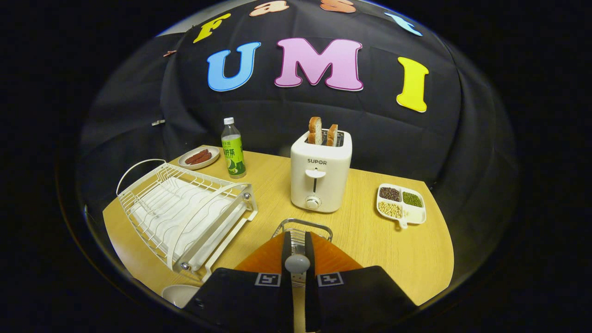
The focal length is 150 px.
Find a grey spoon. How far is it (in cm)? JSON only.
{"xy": [296, 263], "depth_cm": 8.2}
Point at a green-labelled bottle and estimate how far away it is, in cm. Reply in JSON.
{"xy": [233, 150], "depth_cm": 40.3}
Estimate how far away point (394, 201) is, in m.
0.346
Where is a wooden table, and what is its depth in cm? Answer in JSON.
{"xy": [407, 259], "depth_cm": 20.1}
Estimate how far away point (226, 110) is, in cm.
61.1
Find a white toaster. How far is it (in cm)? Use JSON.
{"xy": [319, 174], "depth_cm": 27.3}
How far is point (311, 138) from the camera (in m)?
0.327
